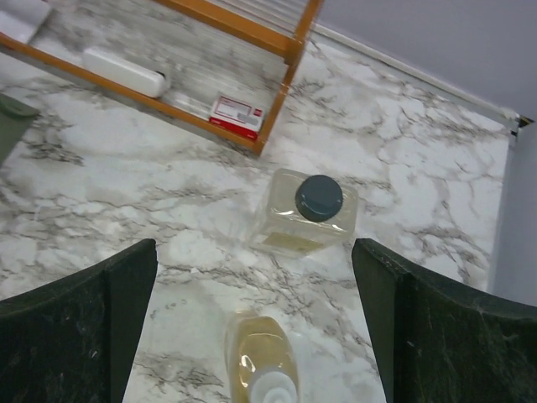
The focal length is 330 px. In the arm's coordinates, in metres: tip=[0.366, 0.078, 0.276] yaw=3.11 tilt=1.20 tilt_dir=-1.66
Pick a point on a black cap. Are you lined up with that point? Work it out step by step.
Black cap: pixel (320, 195)
Spot straight below the gripper: (226, 285)
Error right in the image: about 0.060 m
Error up in the image: about 0.054 m
Image right, in the arm's axes = (cos(yaw), sin(yaw)) = (cos(3.11), sin(3.11)) = (-1.000, 0.032)
Image up, in the arm's axes = (-sin(yaw), cos(yaw)) = (-0.032, -1.000)
Move = error right * image right + error up * image up = 0.060 * (-1.000, 0.032) + 0.054 * (-0.032, -1.000) = (-0.062, -0.052) m
Goal = tip + move = (0.366, 0.078) + (-0.062, -0.052) = (0.304, 0.026) m
Distance to move = sqrt((-0.062)^2 + (-0.052)^2) = 0.081 m
Lined up (within 0.02 m)? 0.081 >= 0.02, so no
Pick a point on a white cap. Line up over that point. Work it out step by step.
White cap: pixel (273, 386)
Spot straight below the gripper: (226, 285)
Error right in the image: about 0.022 m
Error up in the image: about -0.075 m
Image right, in the arm's axes = (cos(yaw), sin(yaw)) = (cos(3.11), sin(3.11)) = (-1.000, 0.032)
Image up, in the arm's axes = (-sin(yaw), cos(yaw)) = (-0.032, -1.000)
Move = error right * image right + error up * image up = 0.022 * (-1.000, 0.032) + (-0.075) * (-0.032, -1.000) = (-0.020, 0.076) m
Goal = tip + move = (0.366, 0.078) + (-0.020, 0.076) = (0.346, 0.154) m
Distance to move = sqrt((-0.020)^2 + 0.076^2) = 0.079 m
Lined up already (within 0.02 m)? 0.079 >= 0.02, so no
